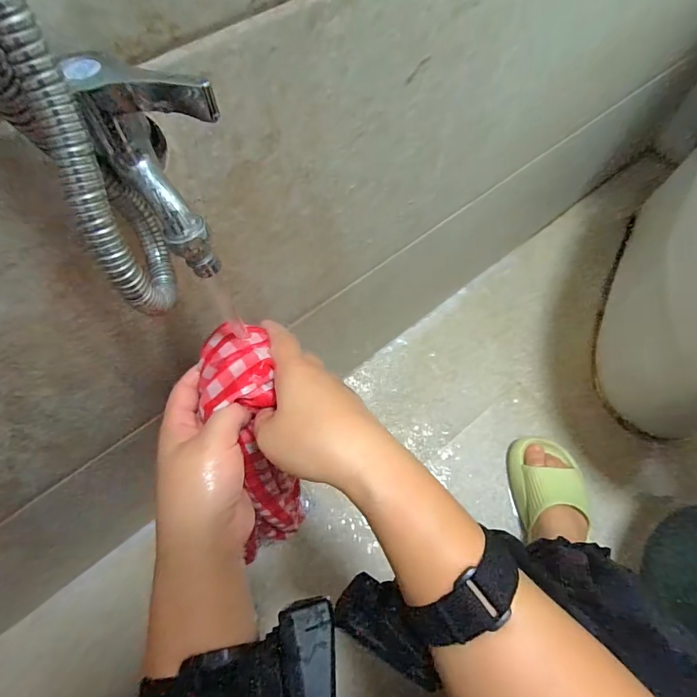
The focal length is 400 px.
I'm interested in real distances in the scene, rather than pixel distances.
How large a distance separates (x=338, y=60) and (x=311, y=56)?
22mm

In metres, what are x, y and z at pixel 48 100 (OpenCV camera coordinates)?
(-0.100, -0.083, 0.135)

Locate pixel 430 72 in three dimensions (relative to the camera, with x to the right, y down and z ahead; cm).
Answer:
(6.3, -21.1, 30.9)

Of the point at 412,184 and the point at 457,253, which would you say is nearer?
the point at 412,184

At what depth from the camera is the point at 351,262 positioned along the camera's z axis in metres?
0.455

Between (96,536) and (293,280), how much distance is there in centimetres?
56.3

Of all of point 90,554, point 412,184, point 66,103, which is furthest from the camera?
point 90,554

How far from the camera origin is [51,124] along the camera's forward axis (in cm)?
13.9

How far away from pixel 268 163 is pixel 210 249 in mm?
98

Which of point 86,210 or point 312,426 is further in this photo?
point 312,426

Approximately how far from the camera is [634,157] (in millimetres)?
834

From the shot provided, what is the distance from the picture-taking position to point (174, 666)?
0.204 meters

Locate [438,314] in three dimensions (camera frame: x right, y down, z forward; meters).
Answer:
(0.178, -0.067, 0.795)

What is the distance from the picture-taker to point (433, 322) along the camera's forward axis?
31.16 inches

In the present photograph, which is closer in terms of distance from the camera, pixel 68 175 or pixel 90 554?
pixel 68 175

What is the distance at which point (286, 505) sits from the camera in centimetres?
38.6

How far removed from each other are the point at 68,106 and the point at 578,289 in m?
0.875

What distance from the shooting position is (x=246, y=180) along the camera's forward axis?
27.2cm

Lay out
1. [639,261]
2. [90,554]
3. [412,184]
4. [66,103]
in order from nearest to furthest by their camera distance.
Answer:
[66,103], [412,184], [90,554], [639,261]

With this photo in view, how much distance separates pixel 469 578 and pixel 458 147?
39.2 centimetres

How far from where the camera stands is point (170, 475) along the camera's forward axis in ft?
0.786

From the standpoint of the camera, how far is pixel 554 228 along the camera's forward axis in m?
0.870

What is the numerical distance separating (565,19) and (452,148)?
15.1 cm
